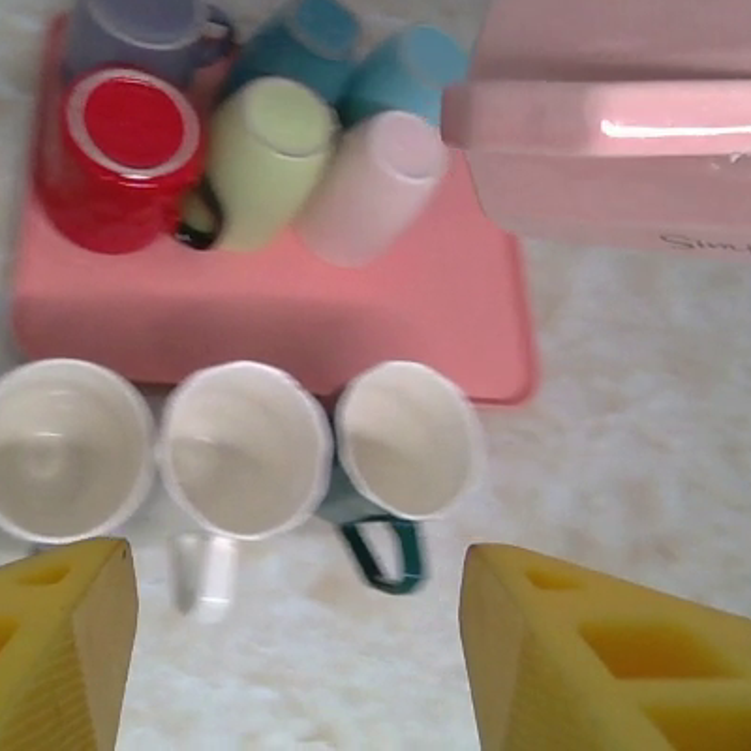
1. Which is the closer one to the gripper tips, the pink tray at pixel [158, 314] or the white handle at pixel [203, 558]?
The white handle.
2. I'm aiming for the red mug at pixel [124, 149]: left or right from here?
Left.
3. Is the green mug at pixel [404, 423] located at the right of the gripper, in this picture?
Yes.
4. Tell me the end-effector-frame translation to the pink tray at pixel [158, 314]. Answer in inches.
3.5 in left, 5.5 in down, 13.8 in forward.
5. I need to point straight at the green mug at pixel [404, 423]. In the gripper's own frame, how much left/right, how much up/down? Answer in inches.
2.4 in right, 6.7 in down.
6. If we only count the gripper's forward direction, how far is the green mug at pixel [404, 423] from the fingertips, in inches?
11.0 in.
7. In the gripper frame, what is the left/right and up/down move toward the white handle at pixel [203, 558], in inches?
1.7 in left, 7.0 in down.
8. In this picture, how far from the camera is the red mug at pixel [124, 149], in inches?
15.9 in.
